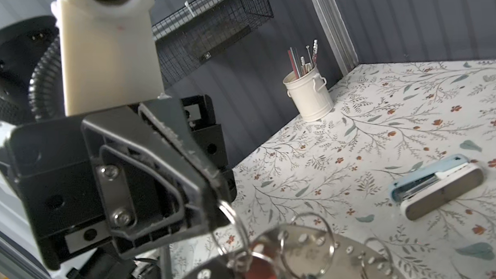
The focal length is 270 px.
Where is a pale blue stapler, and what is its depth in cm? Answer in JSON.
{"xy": [438, 185], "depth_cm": 33.2}
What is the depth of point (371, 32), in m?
0.779
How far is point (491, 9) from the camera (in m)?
0.502
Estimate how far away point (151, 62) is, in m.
0.150
